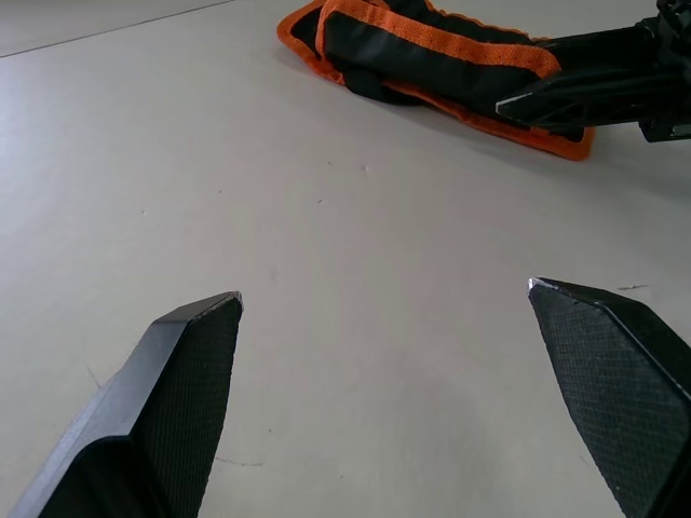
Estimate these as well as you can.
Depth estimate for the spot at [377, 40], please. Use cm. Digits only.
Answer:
24.3
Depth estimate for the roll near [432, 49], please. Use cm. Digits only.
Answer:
23.1
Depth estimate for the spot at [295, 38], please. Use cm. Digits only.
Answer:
27.3
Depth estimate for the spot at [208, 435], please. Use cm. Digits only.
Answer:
8.1
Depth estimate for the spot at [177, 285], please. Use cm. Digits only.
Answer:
16.4
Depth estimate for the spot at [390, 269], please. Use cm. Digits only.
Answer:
17.8
